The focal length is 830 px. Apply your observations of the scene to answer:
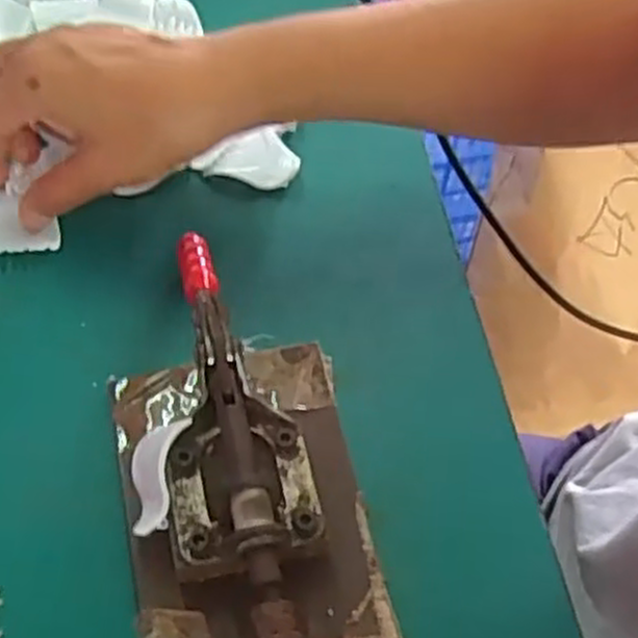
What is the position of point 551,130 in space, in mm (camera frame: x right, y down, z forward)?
(106, -84, 401)

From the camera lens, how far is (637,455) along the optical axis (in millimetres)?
440

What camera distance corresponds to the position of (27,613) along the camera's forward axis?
0.319m

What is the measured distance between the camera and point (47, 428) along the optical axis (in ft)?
1.212

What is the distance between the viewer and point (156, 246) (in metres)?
0.420

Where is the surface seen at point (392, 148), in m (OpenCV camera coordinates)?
(0.038, -0.087, 0.458)

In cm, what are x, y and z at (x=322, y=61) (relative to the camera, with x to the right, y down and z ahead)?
(0.0, -10.4, 36.4)

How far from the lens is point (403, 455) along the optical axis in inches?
14.33

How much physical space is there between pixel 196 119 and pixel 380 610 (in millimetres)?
217

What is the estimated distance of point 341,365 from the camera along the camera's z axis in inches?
15.18

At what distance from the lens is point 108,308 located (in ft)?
1.318

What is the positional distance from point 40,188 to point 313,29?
0.148 m

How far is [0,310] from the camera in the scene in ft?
1.291

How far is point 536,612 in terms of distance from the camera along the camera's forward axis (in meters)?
0.331

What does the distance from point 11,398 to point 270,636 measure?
181 millimetres
